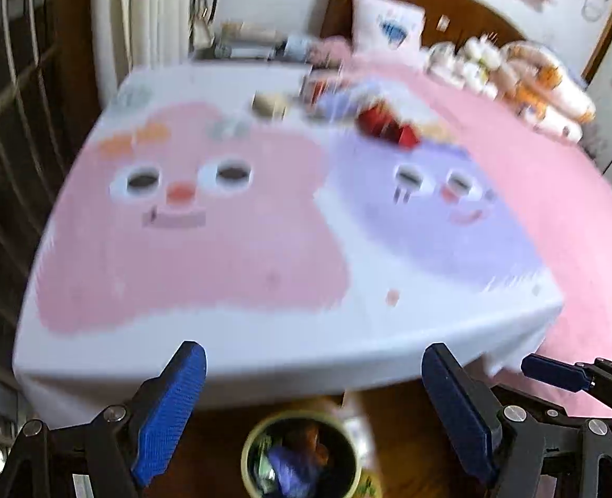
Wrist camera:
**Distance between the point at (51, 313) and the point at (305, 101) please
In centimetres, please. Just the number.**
51.8

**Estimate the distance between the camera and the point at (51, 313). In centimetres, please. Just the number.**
23.0

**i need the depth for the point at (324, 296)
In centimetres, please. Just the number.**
29.9

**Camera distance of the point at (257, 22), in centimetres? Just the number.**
138.6

